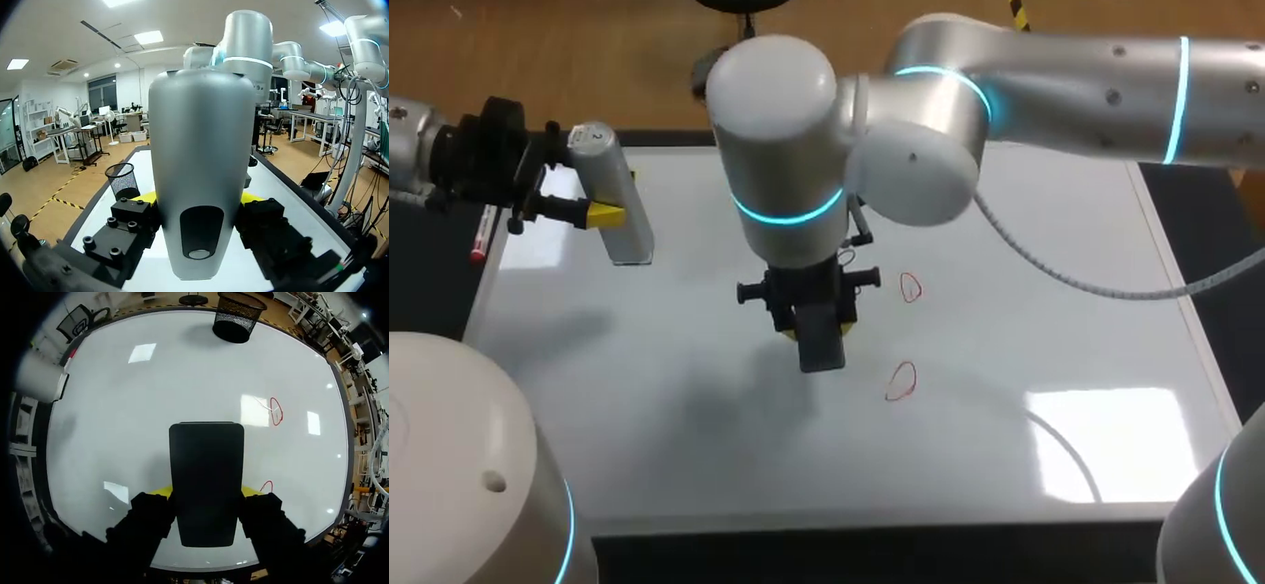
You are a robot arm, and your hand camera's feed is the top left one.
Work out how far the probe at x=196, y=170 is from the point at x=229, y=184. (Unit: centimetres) Close to 2.1 centimetres.
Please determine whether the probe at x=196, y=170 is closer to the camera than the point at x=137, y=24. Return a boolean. true
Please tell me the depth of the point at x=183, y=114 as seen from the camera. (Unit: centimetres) Approximately 6.2 centimetres.
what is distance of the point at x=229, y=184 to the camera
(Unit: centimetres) It's about 7.3 centimetres away.
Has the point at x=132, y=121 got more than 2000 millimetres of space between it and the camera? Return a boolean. true
